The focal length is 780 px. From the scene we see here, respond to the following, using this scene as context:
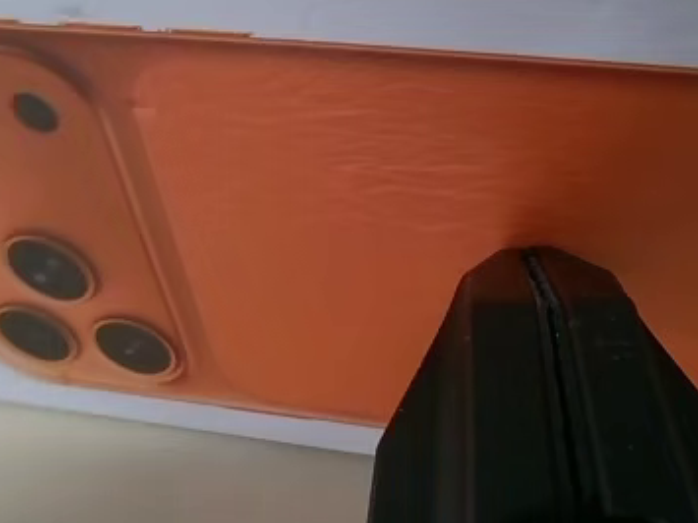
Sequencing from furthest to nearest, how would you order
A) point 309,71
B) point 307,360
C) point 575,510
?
point 307,360 > point 309,71 > point 575,510

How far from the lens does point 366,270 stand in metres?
0.104

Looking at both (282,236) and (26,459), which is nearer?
(282,236)

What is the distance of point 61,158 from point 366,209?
0.041 meters

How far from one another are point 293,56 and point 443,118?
1.8 cm

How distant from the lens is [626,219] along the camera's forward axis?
0.086 m

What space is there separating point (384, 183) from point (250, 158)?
17 millimetres

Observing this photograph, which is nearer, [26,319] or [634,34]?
[634,34]

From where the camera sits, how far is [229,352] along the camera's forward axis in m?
0.125

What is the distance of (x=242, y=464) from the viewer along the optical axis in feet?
0.462

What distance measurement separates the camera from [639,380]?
65 millimetres

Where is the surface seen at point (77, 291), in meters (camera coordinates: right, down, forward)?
(-0.041, 0.004, 0.125)

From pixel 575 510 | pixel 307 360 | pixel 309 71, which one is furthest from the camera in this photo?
pixel 307 360

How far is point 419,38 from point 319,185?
2.4 centimetres

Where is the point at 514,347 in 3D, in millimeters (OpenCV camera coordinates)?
(15, 8, 70)

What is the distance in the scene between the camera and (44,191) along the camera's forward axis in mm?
111

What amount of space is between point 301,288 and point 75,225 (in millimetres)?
33

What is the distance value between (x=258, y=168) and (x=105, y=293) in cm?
4.0

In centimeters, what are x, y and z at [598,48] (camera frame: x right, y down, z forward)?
(2.5, -2.2, 7.5)

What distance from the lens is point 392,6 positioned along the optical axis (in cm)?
8.0

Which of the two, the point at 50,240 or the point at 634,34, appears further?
the point at 50,240

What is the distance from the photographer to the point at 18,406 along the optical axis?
152mm

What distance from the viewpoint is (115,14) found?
0.090m
